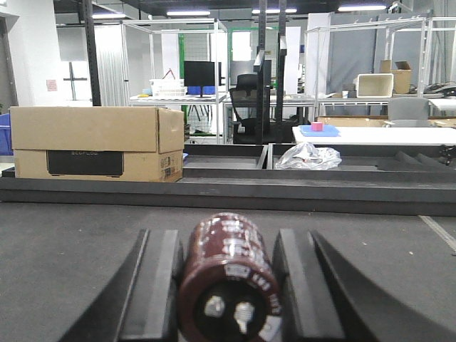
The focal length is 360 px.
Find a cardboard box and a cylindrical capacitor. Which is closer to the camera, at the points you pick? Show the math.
Cardboard box: pixel (97, 142), depth ~ 103.3 cm
Cylindrical capacitor: pixel (228, 259), depth ~ 9.8 cm
Depths: 9.8 < 103.3
Closer to the camera: cylindrical capacitor
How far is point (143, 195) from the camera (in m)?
1.030
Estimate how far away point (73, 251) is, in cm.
79.2
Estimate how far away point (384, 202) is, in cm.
93.0
